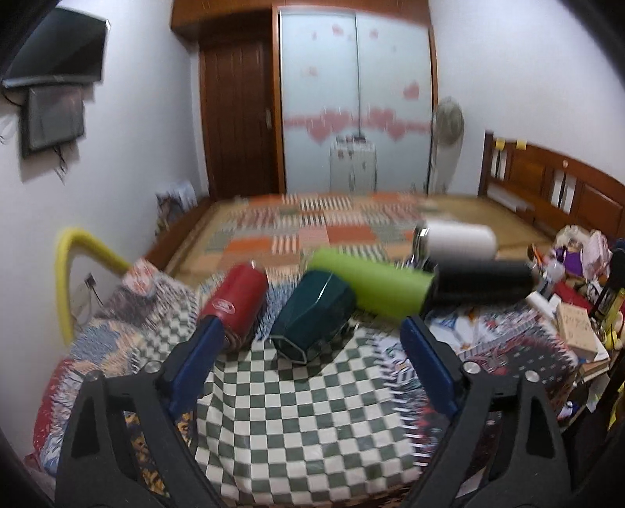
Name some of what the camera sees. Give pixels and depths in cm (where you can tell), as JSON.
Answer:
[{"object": "yellow curved tube", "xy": [62, 267]}, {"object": "black cup", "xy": [484, 283], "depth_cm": 25.7}, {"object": "white cup", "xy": [459, 240], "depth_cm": 31.2}, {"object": "lime green cup", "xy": [373, 287], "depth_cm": 26.9}, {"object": "checkered cloth", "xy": [297, 410], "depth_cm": 18.3}, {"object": "red cup", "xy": [237, 301], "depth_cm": 24.9}]

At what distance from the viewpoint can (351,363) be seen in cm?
23.0

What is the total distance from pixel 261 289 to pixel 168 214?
1.698 metres

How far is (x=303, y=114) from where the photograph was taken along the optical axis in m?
1.862

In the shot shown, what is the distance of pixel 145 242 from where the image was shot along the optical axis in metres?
1.409

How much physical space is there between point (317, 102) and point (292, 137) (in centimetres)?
39.7

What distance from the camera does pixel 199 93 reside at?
6.816 ft

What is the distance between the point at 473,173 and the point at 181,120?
2.754 meters

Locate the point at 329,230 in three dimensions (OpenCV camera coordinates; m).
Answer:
(0.066, -0.083, 0.965)

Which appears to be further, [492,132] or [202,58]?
[202,58]

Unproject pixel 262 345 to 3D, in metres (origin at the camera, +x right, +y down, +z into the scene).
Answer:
(-0.058, 0.108, 0.258)

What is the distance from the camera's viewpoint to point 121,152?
1.069 meters

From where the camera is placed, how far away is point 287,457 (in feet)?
0.460

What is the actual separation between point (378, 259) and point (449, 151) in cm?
177.6

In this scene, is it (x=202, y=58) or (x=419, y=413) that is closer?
(x=419, y=413)

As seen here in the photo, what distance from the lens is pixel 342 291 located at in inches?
9.60

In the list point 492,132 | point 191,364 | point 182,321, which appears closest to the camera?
point 191,364

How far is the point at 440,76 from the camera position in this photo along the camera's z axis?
5.259 ft
